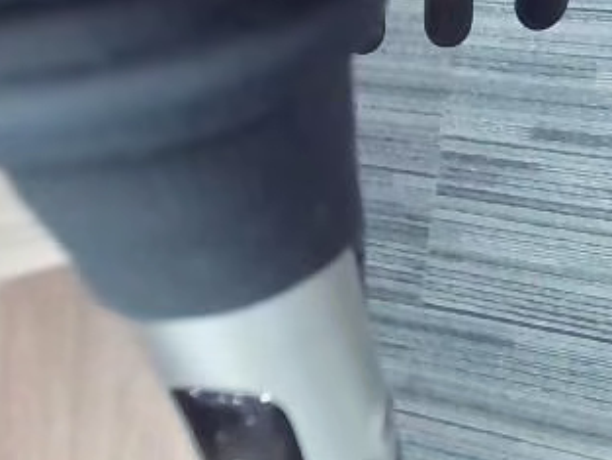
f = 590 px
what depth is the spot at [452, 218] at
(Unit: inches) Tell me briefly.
In this image, the depth of the spot at [452, 218] is roughly 24 in.
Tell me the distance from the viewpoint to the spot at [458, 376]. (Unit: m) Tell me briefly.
The distance from the camera to the spot at [458, 376] is 0.63 m.
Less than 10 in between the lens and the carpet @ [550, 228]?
no
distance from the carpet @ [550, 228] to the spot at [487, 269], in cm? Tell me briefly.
The segment joining the carpet @ [550, 228] and the spot at [487, 269] has a length of 8 cm.
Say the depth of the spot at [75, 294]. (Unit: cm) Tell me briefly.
The camera sees the spot at [75, 294] at a depth of 70 cm.
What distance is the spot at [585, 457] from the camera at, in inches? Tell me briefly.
The spot at [585, 457] sits 23 in from the camera.
